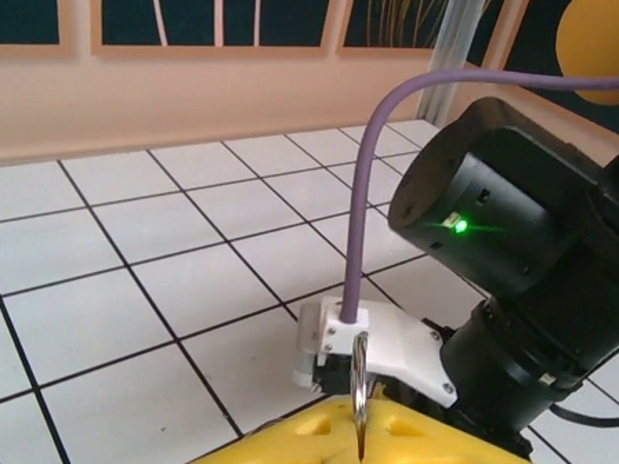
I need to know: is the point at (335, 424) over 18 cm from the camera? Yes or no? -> no
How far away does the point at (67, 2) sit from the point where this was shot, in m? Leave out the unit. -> 0.576
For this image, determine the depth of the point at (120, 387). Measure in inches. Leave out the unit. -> 15.3
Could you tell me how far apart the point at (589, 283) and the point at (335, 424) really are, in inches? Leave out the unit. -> 7.0
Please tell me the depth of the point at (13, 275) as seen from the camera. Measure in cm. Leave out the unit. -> 46.0
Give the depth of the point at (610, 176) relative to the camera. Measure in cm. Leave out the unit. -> 22.6
